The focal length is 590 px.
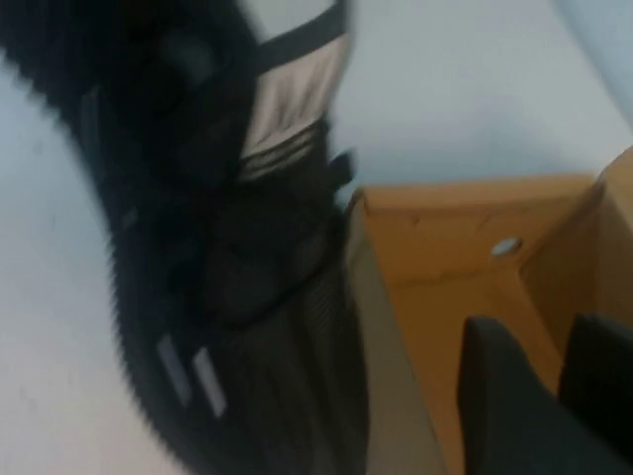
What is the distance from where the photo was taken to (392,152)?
540mm

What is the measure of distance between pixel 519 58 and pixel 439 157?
0.620 feet

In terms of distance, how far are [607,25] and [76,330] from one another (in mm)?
630

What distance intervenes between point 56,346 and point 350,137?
0.302m

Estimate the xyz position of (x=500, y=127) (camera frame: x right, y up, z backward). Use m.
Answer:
(0.187, 0.114, -0.581)

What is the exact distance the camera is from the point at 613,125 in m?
0.610

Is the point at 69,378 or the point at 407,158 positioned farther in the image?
the point at 407,158

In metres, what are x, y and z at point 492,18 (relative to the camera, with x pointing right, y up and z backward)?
(0.206, 0.254, -0.674)

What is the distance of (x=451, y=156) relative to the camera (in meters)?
0.549

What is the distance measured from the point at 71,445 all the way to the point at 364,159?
1.059 ft

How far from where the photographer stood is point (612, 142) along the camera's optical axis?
0.595 meters

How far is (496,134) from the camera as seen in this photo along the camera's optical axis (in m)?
0.575

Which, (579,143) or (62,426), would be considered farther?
(579,143)

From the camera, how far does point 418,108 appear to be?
1.897ft

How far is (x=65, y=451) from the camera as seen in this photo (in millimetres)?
354

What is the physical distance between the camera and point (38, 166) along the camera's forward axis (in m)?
0.449
